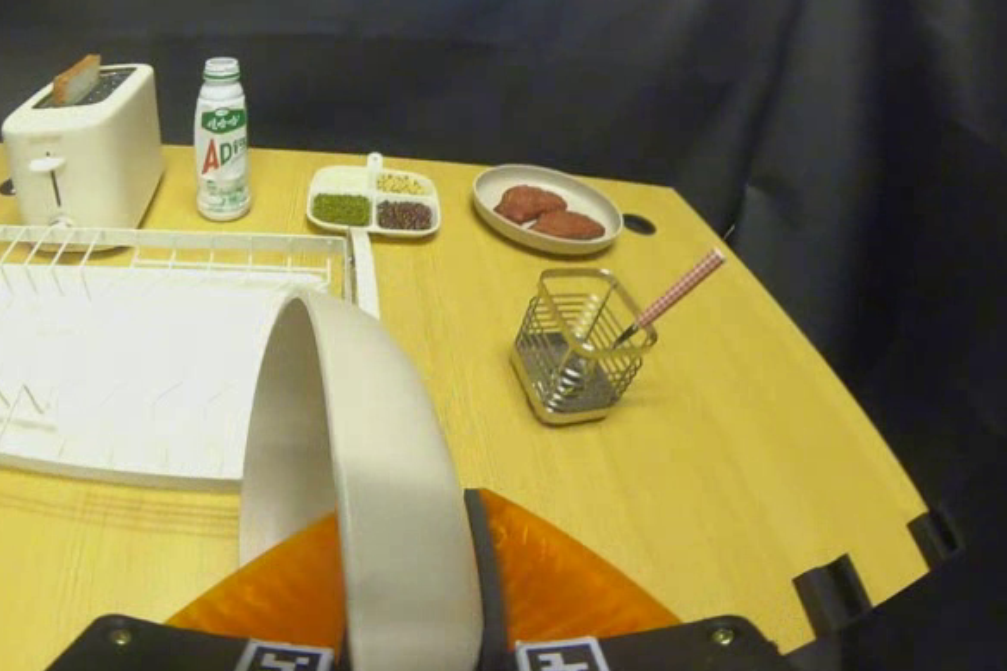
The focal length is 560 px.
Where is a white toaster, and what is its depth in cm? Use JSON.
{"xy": [83, 145], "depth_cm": 43.5}
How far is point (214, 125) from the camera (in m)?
0.528
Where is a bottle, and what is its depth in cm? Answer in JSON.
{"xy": [221, 106], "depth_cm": 52.0}
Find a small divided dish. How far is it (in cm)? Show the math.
Pixel: (368, 197)
Edge pixels: (309, 185), (438, 202)
Apparent span = √((438 - 309)² + (202 - 185)²) = 130 px
True span ≈ 15.9 cm
Depth = focal length × true span / apparent span = 560 × 15.9 / 130 = 68.5 cm
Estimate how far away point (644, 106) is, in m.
0.966
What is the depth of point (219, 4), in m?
0.704
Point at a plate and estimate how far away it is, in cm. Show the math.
Pixel: (512, 175)
Edge pixels: (473, 192), (621, 228)
Apparent span = √((621 - 473)² + (228 - 192)²) = 152 px
True span ≈ 19.1 cm
Depth = focal length × true span / apparent span = 560 × 19.1 / 152 = 70.4 cm
